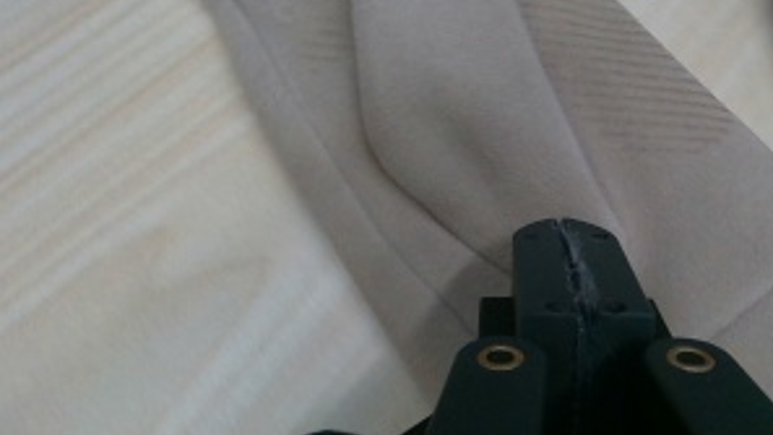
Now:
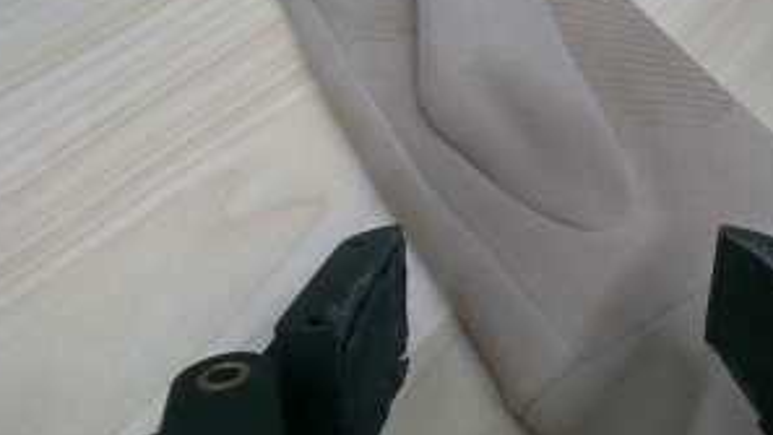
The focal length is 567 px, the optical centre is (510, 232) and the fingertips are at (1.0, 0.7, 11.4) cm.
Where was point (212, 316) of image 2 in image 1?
[140, 412]
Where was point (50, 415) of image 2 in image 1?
out of view
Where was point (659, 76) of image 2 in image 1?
[646, 90]
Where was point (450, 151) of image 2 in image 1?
[405, 199]
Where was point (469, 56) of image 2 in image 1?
[415, 77]
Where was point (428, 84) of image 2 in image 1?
[371, 115]
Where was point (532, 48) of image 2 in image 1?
[492, 62]
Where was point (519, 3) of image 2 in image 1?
[481, 11]
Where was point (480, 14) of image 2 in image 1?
[426, 23]
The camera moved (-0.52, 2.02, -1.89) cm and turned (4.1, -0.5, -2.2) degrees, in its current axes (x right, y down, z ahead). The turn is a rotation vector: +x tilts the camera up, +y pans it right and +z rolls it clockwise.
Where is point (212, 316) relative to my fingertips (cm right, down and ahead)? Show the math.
Match in image 1: (140, 412)
Lens distortion: small
Without the rotation = (140, 412) rotated by (-4.1, 0.5, 2.2) degrees = (130, 442)
Parallax in y = 442 - 316 = 126 px
Pixels from centre = 442 - 232 = 210 px
Depth = (focal length · move down - pixels from centre · move ahead) / parallax = (567 · 2.02 - 210 · (-1.89)) / 126 = (1145.34 - (-396.9)) / 126 = 1542.24 / 126 = 12.2 cm
Right of the camera = (x - centre x) · depth / focal length = (212 - 510) · 12.2 / 567 = -6.4 cm
Down from the camera = (y - centre y) · depth / focal length = (316 - 232) · 12.2 / 567 = 1.8 cm
From the fingertips = (right, down, depth) - fingertips = (-6.4, 1.8, 12.2) - (1.0, 0.7, 11.4) = (-7.4, 1.1, 0.8) cm
Between the fingers? no
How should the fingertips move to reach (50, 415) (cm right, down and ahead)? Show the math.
Match in image 1: out of view, so can't triangulate
Depth by eye ≈ 11.3 cm
Right of the camera = (x - centre x) · depth / focal length = (50 - 510) · 11.3 / 567 = -9.2 cm
Down from the camera = (y - centre y) · depth / focal length = (415 - 232) · 11.3 / 567 = 3.6 cm
From the fingertips = (right, down, depth) - fingertips = (-9.2, 3.6, 11.3) - (1.0, 0.7, 11.4) = (-10.2, 2.9, -0.1) cm
Between the fingers? no
